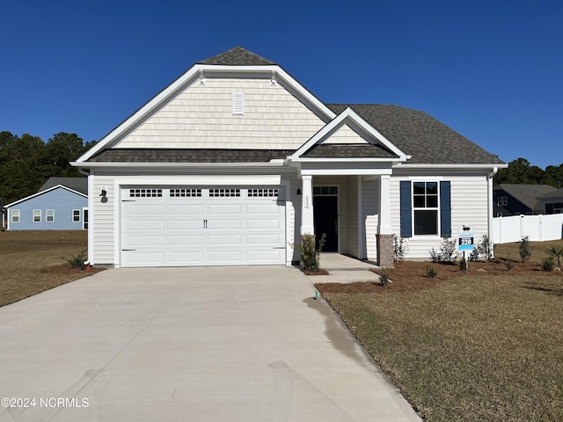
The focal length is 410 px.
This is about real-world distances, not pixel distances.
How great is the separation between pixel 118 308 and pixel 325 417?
5.31m

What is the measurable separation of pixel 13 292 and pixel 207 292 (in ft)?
14.1

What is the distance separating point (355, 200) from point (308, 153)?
315 cm

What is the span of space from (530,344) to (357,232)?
8.77 meters

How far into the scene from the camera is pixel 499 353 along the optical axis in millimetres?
4949

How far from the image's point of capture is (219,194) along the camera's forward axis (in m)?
13.3

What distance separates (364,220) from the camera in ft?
46.0

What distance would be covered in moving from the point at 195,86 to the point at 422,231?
9.19 metres

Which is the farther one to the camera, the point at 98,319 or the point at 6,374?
the point at 98,319

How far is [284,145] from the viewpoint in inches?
551

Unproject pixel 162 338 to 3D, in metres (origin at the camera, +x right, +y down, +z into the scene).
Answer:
(-1.65, 1.78, 5.75)

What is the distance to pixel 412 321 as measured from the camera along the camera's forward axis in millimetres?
6406

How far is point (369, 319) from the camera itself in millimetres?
6504

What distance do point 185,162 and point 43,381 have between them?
9.32m

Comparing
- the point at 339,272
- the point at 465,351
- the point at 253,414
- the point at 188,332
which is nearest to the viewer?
the point at 253,414

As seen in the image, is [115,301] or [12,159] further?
[12,159]

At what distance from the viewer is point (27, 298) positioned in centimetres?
853

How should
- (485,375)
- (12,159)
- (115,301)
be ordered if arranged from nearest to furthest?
(485,375), (115,301), (12,159)

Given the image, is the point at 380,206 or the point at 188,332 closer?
the point at 188,332

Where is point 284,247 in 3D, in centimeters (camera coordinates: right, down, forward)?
(10, 118, 1340)

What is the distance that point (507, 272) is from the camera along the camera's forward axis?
38.8 feet

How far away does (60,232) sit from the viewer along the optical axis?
1569 inches

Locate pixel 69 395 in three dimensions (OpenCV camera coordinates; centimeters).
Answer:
(-202, 176, 396)
